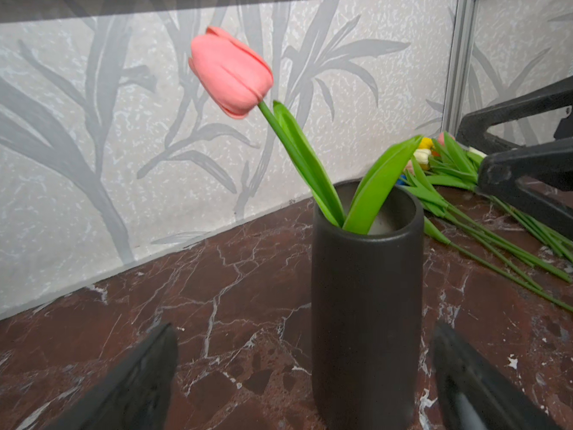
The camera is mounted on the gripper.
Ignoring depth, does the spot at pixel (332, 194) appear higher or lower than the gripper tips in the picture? higher
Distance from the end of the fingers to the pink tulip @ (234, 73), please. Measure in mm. 124
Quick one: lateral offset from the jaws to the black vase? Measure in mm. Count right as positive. 42
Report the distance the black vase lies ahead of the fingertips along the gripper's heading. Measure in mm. 68
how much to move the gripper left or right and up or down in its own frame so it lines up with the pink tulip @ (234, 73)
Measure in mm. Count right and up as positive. (-35, 63)
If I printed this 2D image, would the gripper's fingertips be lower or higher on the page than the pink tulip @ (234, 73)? lower
